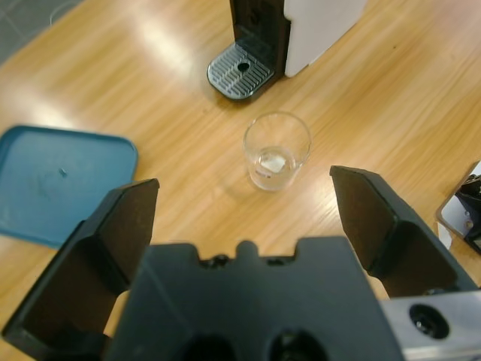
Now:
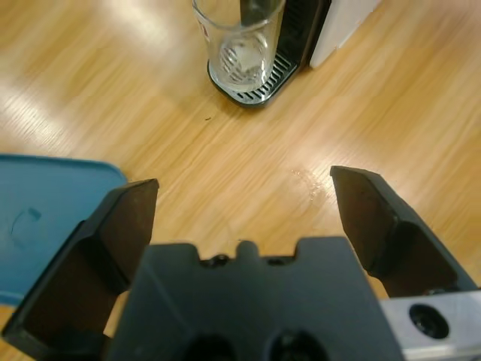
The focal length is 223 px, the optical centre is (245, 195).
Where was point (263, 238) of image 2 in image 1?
[240, 203]
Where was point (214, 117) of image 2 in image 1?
[210, 110]
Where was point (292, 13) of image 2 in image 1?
[267, 33]
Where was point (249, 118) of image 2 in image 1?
[237, 111]
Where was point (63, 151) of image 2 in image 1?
[91, 127]
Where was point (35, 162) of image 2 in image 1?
[69, 134]
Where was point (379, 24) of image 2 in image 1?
[345, 47]
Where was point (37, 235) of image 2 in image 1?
[62, 189]
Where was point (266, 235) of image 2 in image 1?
[242, 200]
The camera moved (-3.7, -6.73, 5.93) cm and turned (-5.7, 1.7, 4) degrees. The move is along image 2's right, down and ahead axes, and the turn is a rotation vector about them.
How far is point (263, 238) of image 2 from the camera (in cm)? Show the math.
Match in image 1: (240, 203)
Lens distortion: small
Without the rotation = (240, 203) rotated by (5.7, -1.7, -4) degrees = (233, 181)
Parallax in y = 181 - 238 = -57 px
Pixels from centre = 181 - 195 = -14 px
Depth = (focal length · move down - pixels from centre · move ahead) / parallax = (223 · (-6.73) - (-14) · 5.93) / (-57) = (-1500.79 - (-83.02)) / (-57) = -1417.77 / (-57) = 24.9 cm
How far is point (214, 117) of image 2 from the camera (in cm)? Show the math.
Match in image 1: (210, 110)
Lens distortion: small
Without the rotation = (210, 110) rotated by (5.7, -1.7, -4) degrees = (195, 86)
Parallax in y = 86 - 117 = -31 px
Pixels from centre = 86 - 195 = -109 px
Depth = (focal length · move down - pixels from centre · move ahead) / parallax = (223 · (-6.73) - (-109) · 5.93) / (-31) = (-1500.79 - (-646.37)) / (-31) = -854.42 / (-31) = 27.6 cm
